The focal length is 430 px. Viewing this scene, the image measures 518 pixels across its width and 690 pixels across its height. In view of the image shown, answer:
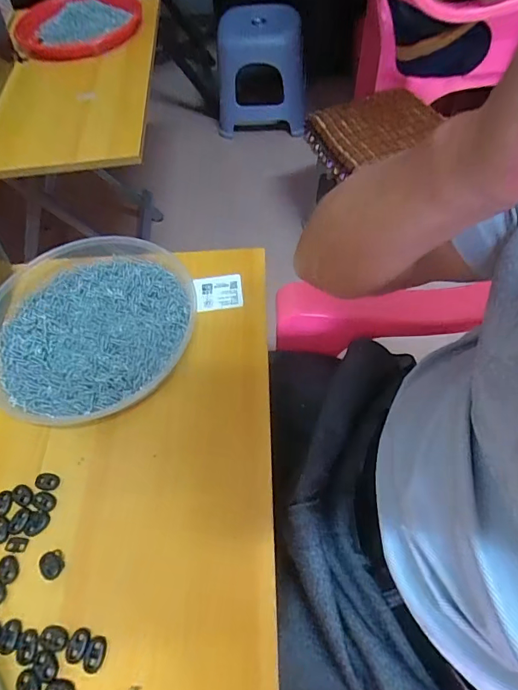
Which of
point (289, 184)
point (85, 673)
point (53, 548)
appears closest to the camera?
point (85, 673)

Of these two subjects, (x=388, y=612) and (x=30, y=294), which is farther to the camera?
(x=30, y=294)

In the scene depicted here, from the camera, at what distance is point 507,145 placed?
0.451ft

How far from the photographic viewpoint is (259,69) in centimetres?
132.1

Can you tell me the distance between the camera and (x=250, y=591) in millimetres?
370

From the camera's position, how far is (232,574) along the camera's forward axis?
1.227 ft

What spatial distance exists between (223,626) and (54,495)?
188mm

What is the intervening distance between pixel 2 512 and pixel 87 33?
0.93 meters

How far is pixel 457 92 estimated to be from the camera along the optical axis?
1.11 metres

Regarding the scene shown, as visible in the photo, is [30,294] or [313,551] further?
[30,294]

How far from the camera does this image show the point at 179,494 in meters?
0.40

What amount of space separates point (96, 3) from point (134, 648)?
3.555 ft

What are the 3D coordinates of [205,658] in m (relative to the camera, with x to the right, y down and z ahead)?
(-0.041, 0.243, 0.345)

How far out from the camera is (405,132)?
3.004ft

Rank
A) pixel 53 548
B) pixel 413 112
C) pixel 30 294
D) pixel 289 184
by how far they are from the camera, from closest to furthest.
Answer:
pixel 53 548 < pixel 30 294 < pixel 413 112 < pixel 289 184

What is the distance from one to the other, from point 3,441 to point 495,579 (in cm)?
43.0

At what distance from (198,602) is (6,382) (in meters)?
0.28

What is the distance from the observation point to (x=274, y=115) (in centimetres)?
144.5

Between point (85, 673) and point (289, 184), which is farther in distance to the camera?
point (289, 184)

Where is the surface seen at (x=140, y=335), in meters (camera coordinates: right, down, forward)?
(-0.129, -0.011, 0.472)

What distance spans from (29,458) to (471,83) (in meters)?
1.27

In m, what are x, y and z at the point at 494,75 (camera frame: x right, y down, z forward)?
(0.592, -0.679, 1.045)

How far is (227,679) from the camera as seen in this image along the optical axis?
13.36 inches
